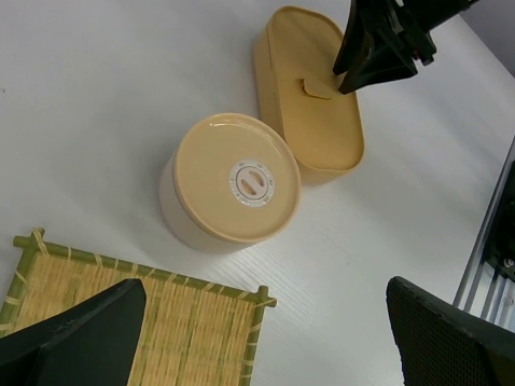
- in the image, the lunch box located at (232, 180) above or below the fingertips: above
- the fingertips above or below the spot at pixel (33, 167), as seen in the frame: below
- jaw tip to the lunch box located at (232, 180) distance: 218mm
